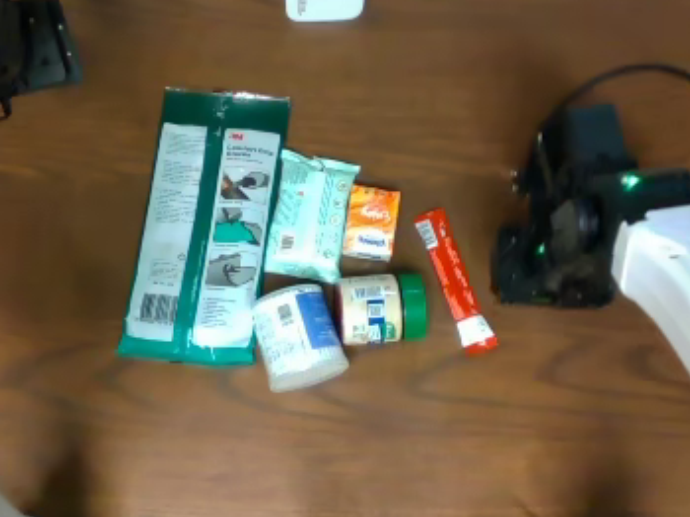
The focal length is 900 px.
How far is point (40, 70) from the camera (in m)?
0.681
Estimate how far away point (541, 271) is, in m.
0.749
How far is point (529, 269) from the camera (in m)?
0.767
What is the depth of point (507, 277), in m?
0.770
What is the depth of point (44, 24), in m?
0.678
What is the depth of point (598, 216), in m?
0.611
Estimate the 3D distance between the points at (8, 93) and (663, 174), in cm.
47.5
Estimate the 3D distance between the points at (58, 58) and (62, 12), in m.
0.046
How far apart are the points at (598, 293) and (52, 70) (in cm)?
49.0
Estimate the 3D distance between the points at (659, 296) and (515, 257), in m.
0.220
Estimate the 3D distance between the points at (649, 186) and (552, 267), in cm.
13.8
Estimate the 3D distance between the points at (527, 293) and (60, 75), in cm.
42.3
